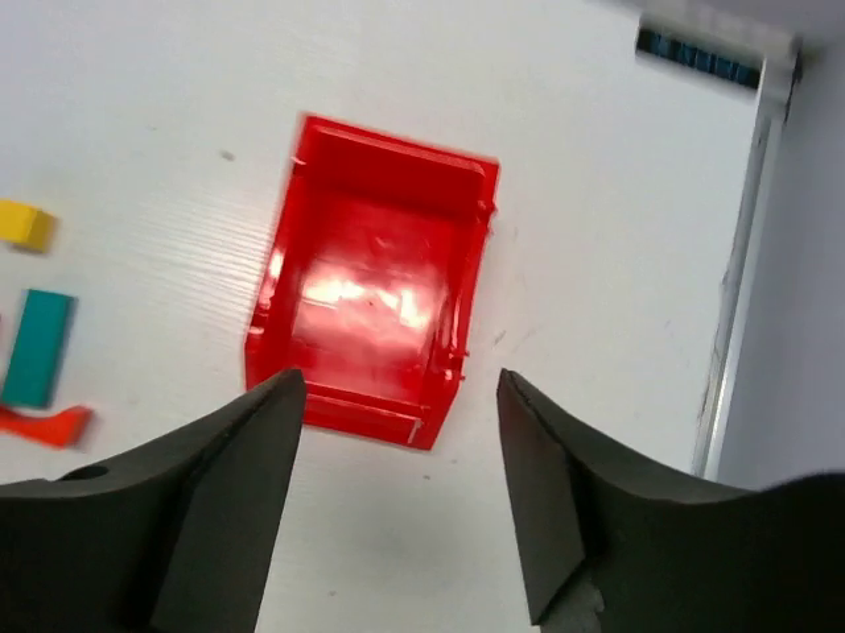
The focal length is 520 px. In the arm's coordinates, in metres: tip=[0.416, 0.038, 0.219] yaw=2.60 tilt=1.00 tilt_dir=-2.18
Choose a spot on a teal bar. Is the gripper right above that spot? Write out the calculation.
Teal bar: pixel (42, 332)
Spot straight below the gripper: (379, 380)
Gap right in the image ≈ -0.214 m
Gap up in the image ≈ 0.026 m
Image right, in the arm's axes = (cos(yaw), sin(yaw)) = (cos(2.60), sin(2.60)) = (-0.857, 0.516)
Image up, in the arm's axes = (-sin(yaw), cos(yaw)) = (-0.516, -0.857)
Move = gap right * image right + gap up * image up = -0.214 * (-0.857, 0.516) + 0.026 * (-0.516, -0.857) = (0.170, -0.133) m
Goal = tip + move = (0.416, 0.038) + (0.170, -0.133) = (0.586, -0.095) m
Distance to move = sqrt(0.170^2 + (-0.133)^2) = 0.216 m
Lined up (within 0.02 m)? 0.216 >= 0.02, so no
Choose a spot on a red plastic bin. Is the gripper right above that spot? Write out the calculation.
Red plastic bin: pixel (367, 289)
Spot straight below the gripper: (379, 380)
Gap right in the image ≈ -0.009 m
Gap up in the image ≈ 0.062 m
Image right, in the arm's axes = (cos(yaw), sin(yaw)) = (cos(2.60), sin(2.60)) = (-0.857, 0.516)
Image up, in the arm's axes = (-sin(yaw), cos(yaw)) = (-0.516, -0.857)
Move = gap right * image right + gap up * image up = -0.009 * (-0.857, 0.516) + 0.062 * (-0.516, -0.857) = (-0.024, -0.058) m
Goal = tip + move = (0.416, 0.038) + (-0.024, -0.058) = (0.392, -0.020) m
Distance to move = sqrt((-0.024)^2 + (-0.058)^2) = 0.063 m
Lined up (within 0.02 m)? 0.063 >= 0.02, so no
